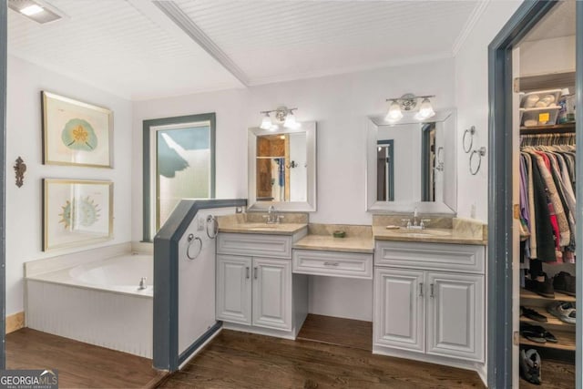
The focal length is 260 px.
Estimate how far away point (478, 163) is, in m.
1.803
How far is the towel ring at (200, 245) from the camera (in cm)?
198.1
